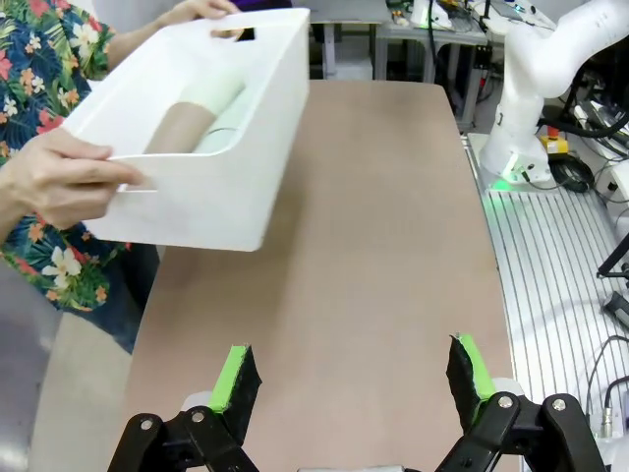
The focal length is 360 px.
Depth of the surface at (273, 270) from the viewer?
597 millimetres
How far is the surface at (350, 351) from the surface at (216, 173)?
338 millimetres
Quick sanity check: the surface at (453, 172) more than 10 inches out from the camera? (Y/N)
Y
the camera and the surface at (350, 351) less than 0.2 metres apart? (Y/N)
N
